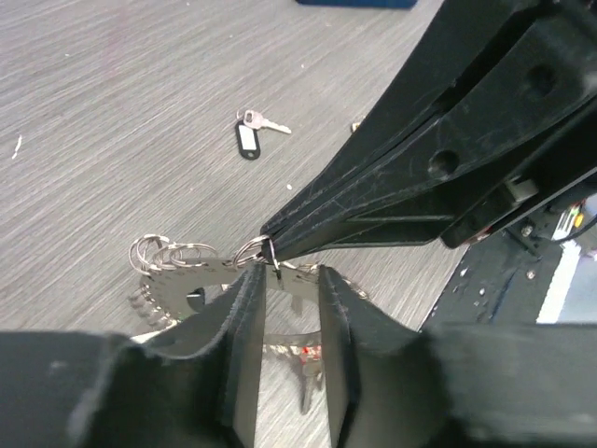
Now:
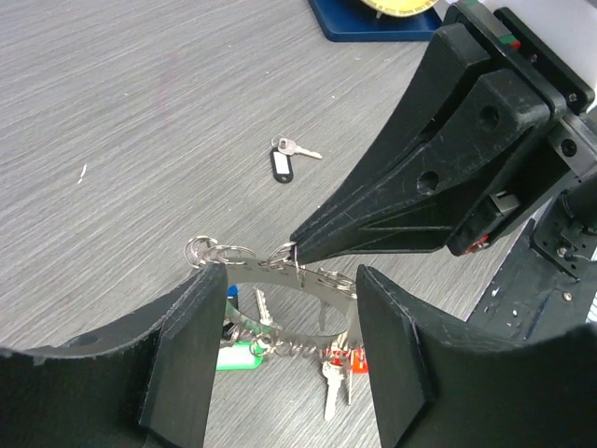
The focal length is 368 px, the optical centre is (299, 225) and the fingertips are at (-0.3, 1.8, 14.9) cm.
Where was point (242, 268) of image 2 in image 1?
[202, 270]
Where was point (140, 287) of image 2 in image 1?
[92, 276]
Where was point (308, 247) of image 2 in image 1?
[285, 242]
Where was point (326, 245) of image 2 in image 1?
[308, 240]
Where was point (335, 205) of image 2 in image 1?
[320, 191]
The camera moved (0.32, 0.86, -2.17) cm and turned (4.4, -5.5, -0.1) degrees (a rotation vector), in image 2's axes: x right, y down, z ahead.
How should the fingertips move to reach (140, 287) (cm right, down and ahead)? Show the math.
Match in image 1: (92, 276)
Lens distortion: small
Without the rotation = (92, 276) rotated by (-4.4, 5.5, 0.1) degrees = (134, 302)
Shift in y = 302 - 287 = 15 px
Pixels from centre = 302 - 225 = 77 px
Depth = (focal length * move down - pixels from centre * move ahead) / shift = (368 * 0.86 - 77 * (-2.17)) / 15 = (316.48 - (-167.09)) / 15 = 483.57 / 15 = 32.2 cm
Right of the camera = (x - centre x) * depth / focal length = (140 - 299) * 32.2 / 368 = -13.9 cm
Down from the camera = (y - centre y) * depth / focal length = (287 - 225) * 32.2 / 368 = 5.4 cm
Offset = (right, down, depth) - fingertips = (-13.9, 5.4, 32.2) - (-0.3, 1.8, 14.9) = (-13.6, 3.6, 17.3) cm
Would closing now pinch that exact spot? no
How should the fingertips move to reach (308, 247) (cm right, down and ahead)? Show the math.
Match in image 1: (285, 242)
Lens distortion: small
Without the rotation = (285, 242) rotated by (-4.4, 5.5, 0.1) degrees = (320, 271)
Shift in y = 271 - 247 = 24 px
Pixels from centre = 271 - 225 = 46 px
Depth = (focal length * move down - pixels from centre * move ahead) / shift = (368 * 0.86 - 46 * (-2.17)) / 24 = (316.48 - (-99.82)) / 24 = 416.3 / 24 = 17.3 cm
Right of the camera = (x - centre x) * depth / focal length = (308 - 299) * 17.3 / 368 = 0.4 cm
Down from the camera = (y - centre y) * depth / focal length = (247 - 225) * 17.3 / 368 = 1.0 cm
Offset = (right, down, depth) - fingertips = (0.4, 1.0, 17.3) - (-0.3, 1.8, 14.9) = (0.7, -0.8, 2.4) cm
Would closing now pinch that exact spot? no
